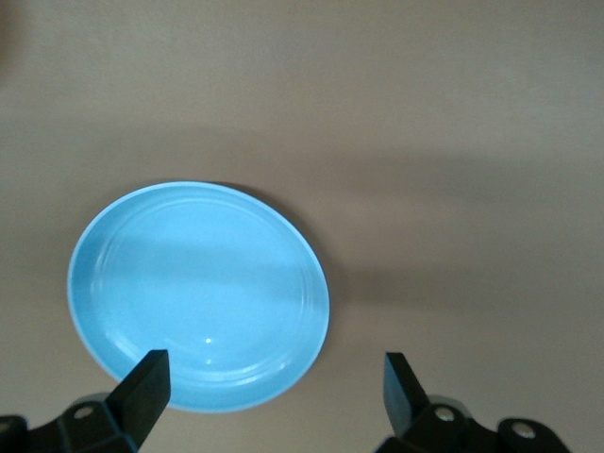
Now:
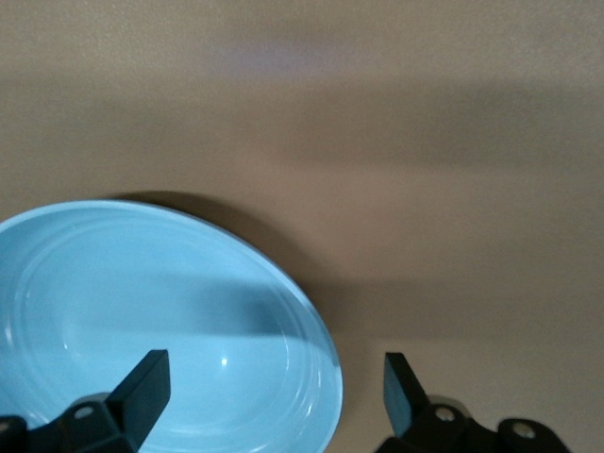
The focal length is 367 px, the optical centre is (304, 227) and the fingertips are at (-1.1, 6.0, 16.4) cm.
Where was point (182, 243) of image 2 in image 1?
[238, 221]
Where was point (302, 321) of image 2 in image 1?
[313, 287]
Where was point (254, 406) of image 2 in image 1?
[264, 343]
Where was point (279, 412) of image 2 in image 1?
[280, 349]
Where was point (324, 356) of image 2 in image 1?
[319, 310]
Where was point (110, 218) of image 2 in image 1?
[192, 197]
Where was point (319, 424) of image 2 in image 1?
[302, 358]
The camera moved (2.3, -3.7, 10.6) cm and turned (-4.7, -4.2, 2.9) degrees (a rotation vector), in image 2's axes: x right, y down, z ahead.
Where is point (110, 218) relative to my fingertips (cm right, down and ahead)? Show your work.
Match in image 1: (192, 197)
Lens distortion: small
With the camera's turn undone = (192, 197) rotated by (4.7, 4.2, -2.9) degrees = (218, 172)
Disparity in x = 218 − 110 = 108 px
Pixels from centre = 218 − 304 = -86 px
Depth = (focal length × move right − pixels from centre × move ahead) ÷ disparity = (367 × 2.3 − (-86) × 10.6) ÷ 108 = (844.1 − (-911.6)) ÷ 108 = 1755.7 ÷ 108 = 16.3 cm
Right of the camera = (x − centre x) × depth ÷ focal length = (110 − 304) × 16.3 ÷ 367 = -8.6 cm
Down from the camera = (y − centre y) × depth ÷ focal length = (218 − 227) × 16.3 ÷ 367 = -0.4 cm
Offset = (right, down, depth) − fingertips = (-8.6, -0.4, 16.3) − (-1.1, 6.0, 16.4) = (-7.5, -6.4, -0.1) cm
If I closed now, would that point be between the fingertips? no
